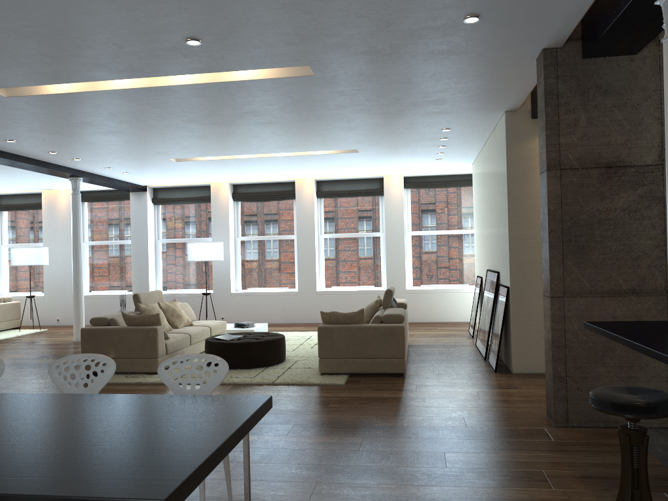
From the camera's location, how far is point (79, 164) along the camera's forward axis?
9.49 metres

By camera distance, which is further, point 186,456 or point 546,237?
point 546,237

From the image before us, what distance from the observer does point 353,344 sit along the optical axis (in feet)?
21.7

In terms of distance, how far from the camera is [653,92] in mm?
4470

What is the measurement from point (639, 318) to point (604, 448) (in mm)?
1071

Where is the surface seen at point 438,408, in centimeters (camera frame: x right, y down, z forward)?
(94, 142, 521)

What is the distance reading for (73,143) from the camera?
25.6ft

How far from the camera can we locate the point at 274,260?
40.9 ft

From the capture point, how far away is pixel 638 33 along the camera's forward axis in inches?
159

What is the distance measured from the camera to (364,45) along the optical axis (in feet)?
14.5

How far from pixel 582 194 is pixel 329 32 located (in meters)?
2.31

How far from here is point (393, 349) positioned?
6.55 m

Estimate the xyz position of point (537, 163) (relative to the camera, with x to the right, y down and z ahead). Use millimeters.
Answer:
(2306, -988, 6564)

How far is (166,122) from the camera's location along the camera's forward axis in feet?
22.1

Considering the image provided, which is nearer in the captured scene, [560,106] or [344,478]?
[344,478]

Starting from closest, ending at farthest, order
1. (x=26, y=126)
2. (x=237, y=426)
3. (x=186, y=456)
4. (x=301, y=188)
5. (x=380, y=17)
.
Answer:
(x=186, y=456), (x=237, y=426), (x=380, y=17), (x=26, y=126), (x=301, y=188)

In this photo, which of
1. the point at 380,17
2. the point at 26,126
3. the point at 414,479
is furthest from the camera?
the point at 26,126

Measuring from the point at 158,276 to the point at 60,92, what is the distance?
7.76 meters

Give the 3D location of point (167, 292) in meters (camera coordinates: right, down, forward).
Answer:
(-3.69, 0.93, 12.80)

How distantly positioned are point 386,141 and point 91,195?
25.8 feet

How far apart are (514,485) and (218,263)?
9.59 metres

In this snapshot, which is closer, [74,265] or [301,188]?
[74,265]

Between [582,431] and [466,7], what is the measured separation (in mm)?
3218
